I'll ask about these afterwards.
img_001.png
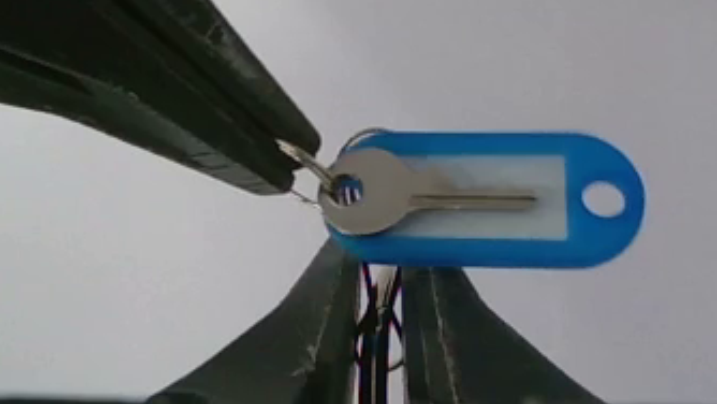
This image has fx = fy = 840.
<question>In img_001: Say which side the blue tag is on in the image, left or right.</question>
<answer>right</answer>
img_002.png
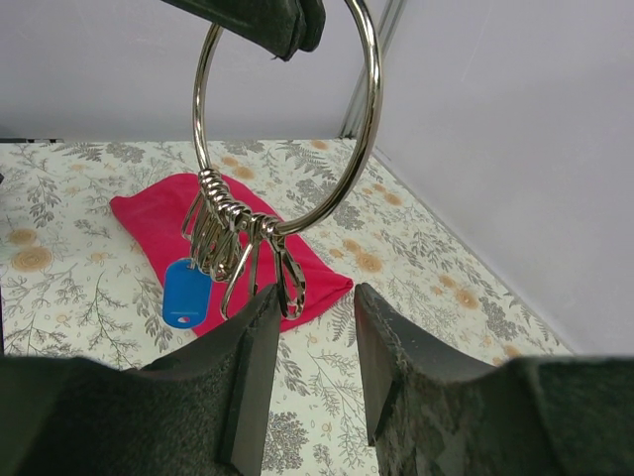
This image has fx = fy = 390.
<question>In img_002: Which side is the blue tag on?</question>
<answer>left</answer>
